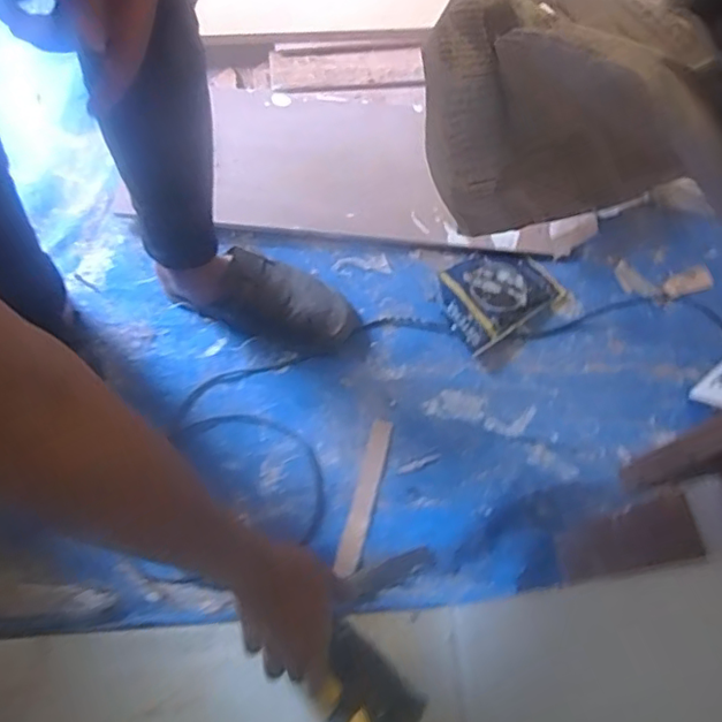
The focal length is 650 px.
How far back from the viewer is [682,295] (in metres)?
0.964

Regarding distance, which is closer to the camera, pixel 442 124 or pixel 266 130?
pixel 442 124

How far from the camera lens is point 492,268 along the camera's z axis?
0.976 m

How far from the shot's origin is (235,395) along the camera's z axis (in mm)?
901

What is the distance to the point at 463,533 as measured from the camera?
32.84 inches

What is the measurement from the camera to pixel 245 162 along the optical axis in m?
1.031

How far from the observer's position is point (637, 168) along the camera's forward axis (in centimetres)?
35.1

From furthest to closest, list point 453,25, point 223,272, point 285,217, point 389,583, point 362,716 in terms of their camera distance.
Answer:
point 285,217
point 223,272
point 389,583
point 362,716
point 453,25

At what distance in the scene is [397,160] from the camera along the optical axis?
105.7 cm

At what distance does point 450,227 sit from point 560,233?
16.1 cm

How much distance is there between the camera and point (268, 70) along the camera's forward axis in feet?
3.656

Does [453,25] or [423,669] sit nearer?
[453,25]

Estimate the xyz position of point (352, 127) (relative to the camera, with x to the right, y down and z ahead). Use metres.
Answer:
(-0.013, -0.389, 1.060)

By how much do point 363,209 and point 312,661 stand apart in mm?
684

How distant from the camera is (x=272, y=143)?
1.044 m

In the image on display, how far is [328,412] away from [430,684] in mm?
364

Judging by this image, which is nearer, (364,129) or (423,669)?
(423,669)

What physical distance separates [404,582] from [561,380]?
0.352m

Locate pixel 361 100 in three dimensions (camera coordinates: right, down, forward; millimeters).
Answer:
(0, -432, 1055)

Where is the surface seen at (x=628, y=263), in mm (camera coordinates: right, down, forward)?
(415, -153, 997)

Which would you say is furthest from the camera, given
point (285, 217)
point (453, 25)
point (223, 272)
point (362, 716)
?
point (285, 217)

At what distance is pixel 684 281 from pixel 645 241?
0.087 meters

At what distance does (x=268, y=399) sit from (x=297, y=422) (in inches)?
2.05
